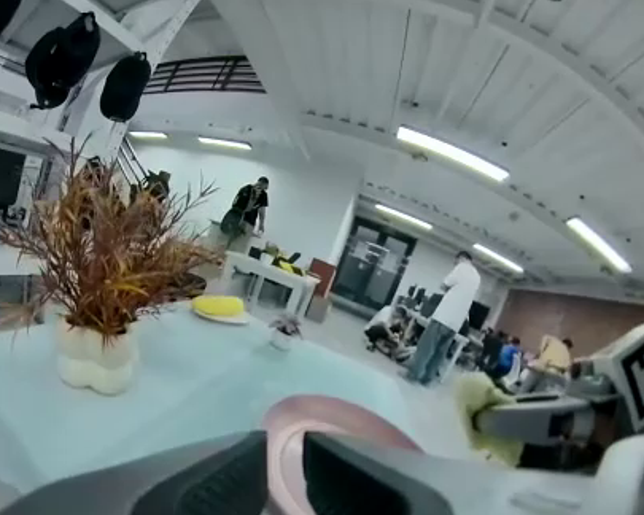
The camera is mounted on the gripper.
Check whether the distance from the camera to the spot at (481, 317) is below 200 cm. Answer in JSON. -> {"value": false}
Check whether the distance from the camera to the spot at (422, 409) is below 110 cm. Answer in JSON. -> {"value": false}
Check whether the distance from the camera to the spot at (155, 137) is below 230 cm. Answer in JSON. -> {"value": false}
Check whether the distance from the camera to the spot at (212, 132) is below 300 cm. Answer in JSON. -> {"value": false}
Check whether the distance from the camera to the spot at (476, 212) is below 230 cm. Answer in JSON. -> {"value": false}
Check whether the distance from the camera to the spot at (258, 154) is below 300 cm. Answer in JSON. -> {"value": false}
